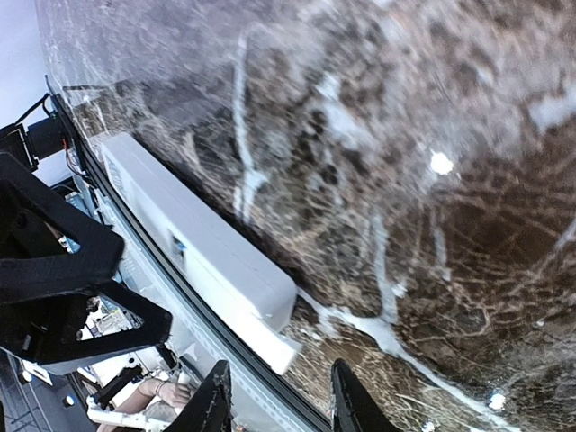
how far away is the point at (80, 202) from the camera in this shot
In inches, please. Use a full sentence.
The image puts the point at (80, 202) at a depth of 26.7 inches.
What is the distance between the camera and the point at (243, 296) (inches)? Use a full sentence.
The point at (243, 296) sits 4.1 inches from the camera.
what is distance of the point at (303, 67) to the camera
In inches, please. Use a full sentence.
Looking through the camera, the point at (303, 67) is about 2.6 inches away.
Is the point at (154, 365) nearer than 20 inches to the camera or not? Return a boolean.
False
Could you tell me how far apart the point at (243, 296) and the point at (275, 85) really are (inches)? Use a full sentence.
The 3D distance between the point at (243, 296) and the point at (275, 85) comes to 2.7 inches.
Depth estimate for the point at (318, 363), please. In inches, please. Use a full sentence.
The distance between the lens and the point at (318, 363) is 5.3 inches.
